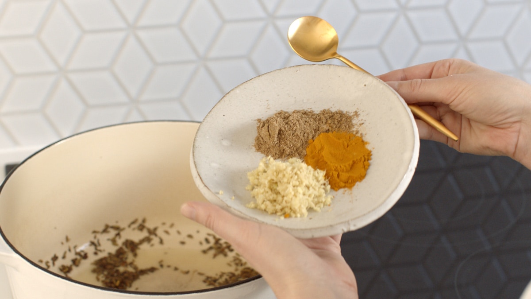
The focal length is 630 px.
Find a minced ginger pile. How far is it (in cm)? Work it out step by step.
Pixel: (288, 187)
Opposite edges: (249, 180), (332, 196)
Size in pixels = sqrt((332 - 249)^2 + (196 - 180)^2) = 85 px
True size: about 5.9 cm
Depth = focal length * true size / size in pixels = 630 * 5.9 / 85 = 43.7 cm
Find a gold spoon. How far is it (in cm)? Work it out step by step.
Pixel: (326, 48)
Opposite edges: (292, 24), (456, 139)
Size in pixels = sqrt((456 - 292)^2 + (139 - 24)^2) = 200 px
True size: about 17.3 cm
Depth = focal length * true size / size in pixels = 630 * 17.3 / 200 = 54.5 cm
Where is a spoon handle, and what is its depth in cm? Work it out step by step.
Pixel: (411, 107)
Opposite edges: (336, 53), (457, 140)
Size in pixels = sqrt((457 - 336)^2 + (140 - 53)^2) = 149 px
True size: about 11.6 cm
Depth = focal length * true size / size in pixels = 630 * 11.6 / 149 = 49.0 cm
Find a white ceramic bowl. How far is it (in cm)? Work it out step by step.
Pixel: (313, 95)
Opposite edges: (194, 144), (419, 142)
Size in pixels = sqrt((419 - 194)^2 + (144 - 142)^2) = 225 px
True size: about 16.6 cm
Depth = focal length * true size / size in pixels = 630 * 16.6 / 225 = 46.5 cm
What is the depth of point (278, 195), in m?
0.435
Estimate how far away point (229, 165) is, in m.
0.466
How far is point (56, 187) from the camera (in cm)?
55.2
